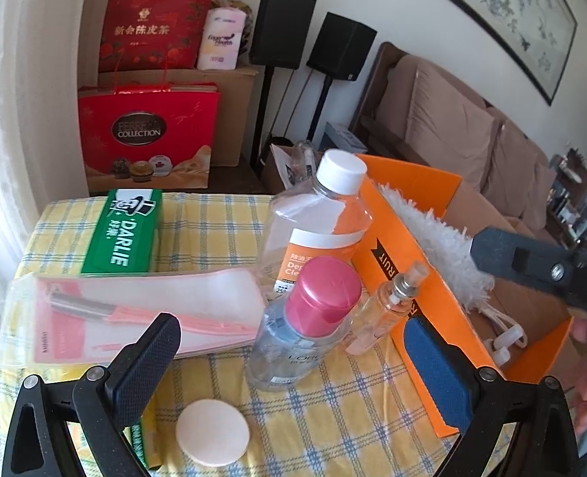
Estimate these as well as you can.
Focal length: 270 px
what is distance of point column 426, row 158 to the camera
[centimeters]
About 85.3 centimeters from the camera.

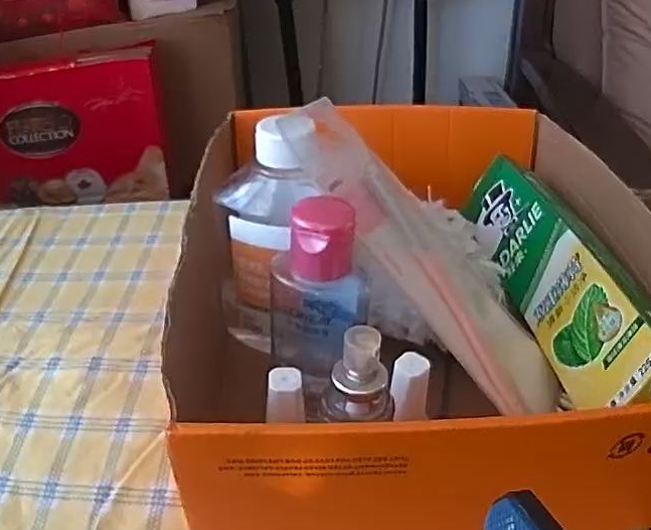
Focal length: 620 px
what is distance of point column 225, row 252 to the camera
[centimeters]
About 39.2 centimeters from the camera.

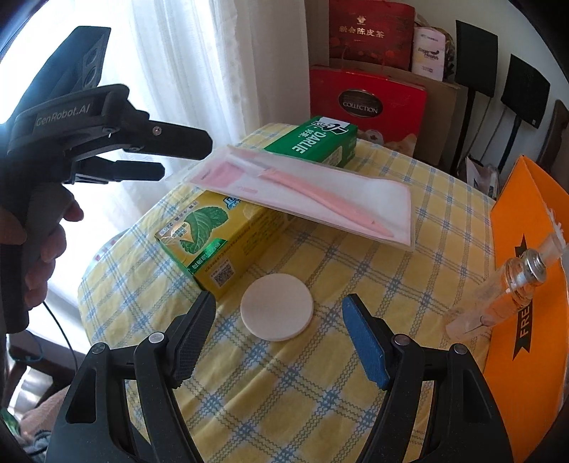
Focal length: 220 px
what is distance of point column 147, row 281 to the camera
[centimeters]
About 17.1 centimeters from the camera.

